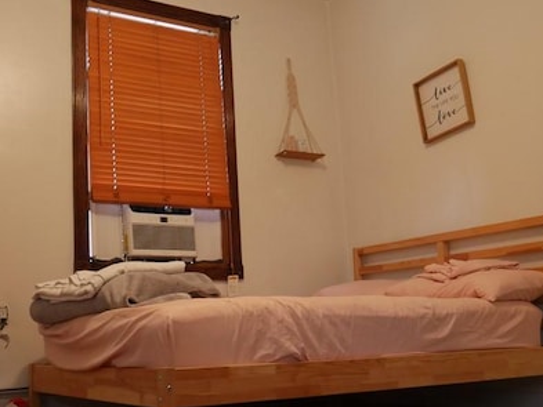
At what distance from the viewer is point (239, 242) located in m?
3.99

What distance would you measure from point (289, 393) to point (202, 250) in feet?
5.70

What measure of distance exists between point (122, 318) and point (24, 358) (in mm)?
1214

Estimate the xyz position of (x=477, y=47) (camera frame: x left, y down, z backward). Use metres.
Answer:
(-1.08, -0.82, -3.68)

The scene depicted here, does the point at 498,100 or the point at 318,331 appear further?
the point at 498,100

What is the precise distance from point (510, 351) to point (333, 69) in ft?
7.80

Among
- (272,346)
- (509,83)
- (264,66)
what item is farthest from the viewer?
(264,66)

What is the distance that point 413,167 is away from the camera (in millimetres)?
4005

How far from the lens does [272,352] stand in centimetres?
228

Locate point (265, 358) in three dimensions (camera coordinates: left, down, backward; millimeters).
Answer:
(18, 506, -2268)

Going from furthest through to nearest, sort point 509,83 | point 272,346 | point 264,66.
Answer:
1. point 264,66
2. point 509,83
3. point 272,346

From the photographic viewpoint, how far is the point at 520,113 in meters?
3.42

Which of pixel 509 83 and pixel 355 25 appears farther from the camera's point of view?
pixel 355 25

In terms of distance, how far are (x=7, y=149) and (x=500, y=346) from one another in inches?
97.2

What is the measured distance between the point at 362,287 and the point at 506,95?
1.20 m

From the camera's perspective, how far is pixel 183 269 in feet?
9.53

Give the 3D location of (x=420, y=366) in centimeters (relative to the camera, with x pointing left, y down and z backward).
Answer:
(-57, 62, -265)

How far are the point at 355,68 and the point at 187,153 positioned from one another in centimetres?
129

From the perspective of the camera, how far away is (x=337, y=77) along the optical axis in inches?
182

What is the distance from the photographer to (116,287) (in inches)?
101

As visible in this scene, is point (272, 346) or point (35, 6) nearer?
point (272, 346)

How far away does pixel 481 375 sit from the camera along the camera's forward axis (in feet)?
9.29

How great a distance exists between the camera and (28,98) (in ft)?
11.6
